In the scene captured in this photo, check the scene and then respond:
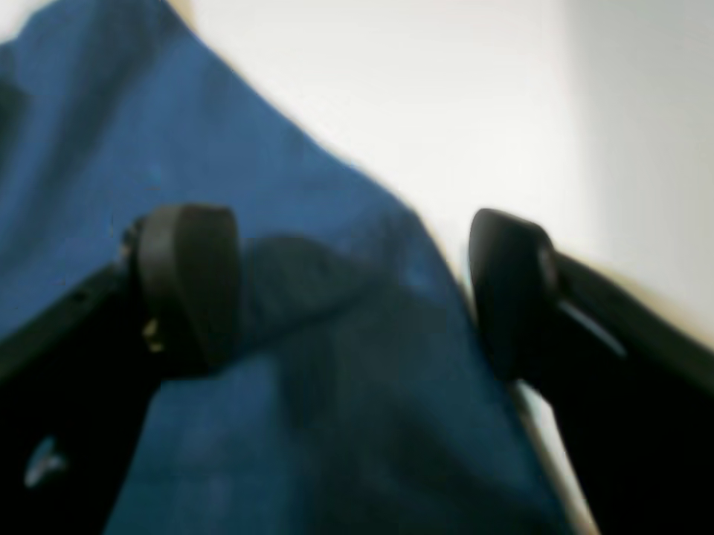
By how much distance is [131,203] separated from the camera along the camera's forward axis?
0.13m

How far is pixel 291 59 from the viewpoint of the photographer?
0.502ft

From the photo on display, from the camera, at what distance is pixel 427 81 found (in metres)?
0.14

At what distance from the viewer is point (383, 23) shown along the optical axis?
151 mm

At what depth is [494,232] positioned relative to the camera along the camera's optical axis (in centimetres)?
8.7

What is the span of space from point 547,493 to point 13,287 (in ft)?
0.52

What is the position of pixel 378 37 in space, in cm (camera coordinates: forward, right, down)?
(15.0, 0.8, -8.5)

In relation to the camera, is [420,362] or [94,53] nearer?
[420,362]

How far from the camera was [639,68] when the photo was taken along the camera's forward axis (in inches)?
5.15

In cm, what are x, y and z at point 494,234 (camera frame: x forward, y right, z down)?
(8.8, 3.0, -0.7)

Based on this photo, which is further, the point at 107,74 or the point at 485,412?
the point at 107,74

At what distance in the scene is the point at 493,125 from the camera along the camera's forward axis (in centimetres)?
13.3

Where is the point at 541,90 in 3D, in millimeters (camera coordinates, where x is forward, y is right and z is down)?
(134, 60, -58)

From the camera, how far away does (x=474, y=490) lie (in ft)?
0.29

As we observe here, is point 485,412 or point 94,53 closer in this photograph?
point 485,412

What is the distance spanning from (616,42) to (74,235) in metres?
0.19

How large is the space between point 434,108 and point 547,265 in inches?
3.36

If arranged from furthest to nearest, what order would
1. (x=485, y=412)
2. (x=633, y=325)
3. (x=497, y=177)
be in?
(x=497, y=177), (x=485, y=412), (x=633, y=325)

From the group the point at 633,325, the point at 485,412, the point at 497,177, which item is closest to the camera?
the point at 633,325

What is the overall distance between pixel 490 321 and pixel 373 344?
0.092ft

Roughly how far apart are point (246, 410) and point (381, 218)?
0.196ft

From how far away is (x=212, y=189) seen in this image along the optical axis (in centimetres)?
12.4

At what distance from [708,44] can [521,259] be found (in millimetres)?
118
